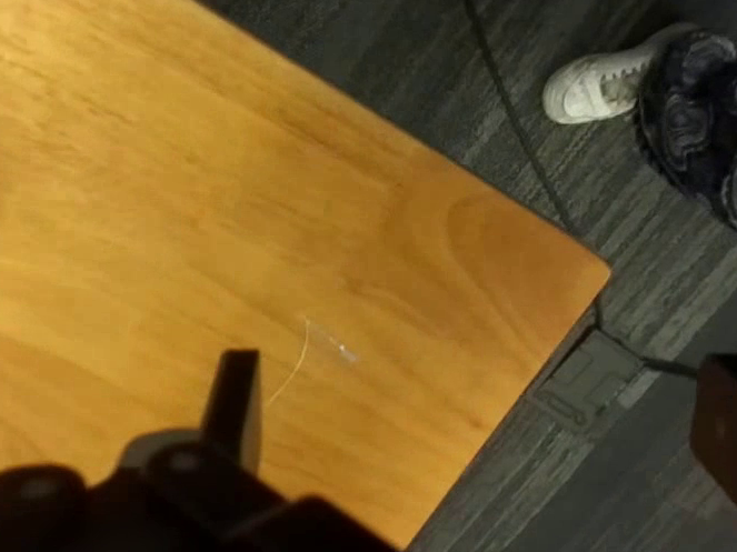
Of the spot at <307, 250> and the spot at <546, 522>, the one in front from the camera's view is the spot at <307, 250>.
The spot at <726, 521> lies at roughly 1.72 metres from the camera.
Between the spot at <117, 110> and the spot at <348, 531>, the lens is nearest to the spot at <348, 531>.
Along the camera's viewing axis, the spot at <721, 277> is 1.47 metres out.
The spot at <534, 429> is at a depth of 1.52 metres.
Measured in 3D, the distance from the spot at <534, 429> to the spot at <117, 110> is 1.34 metres.
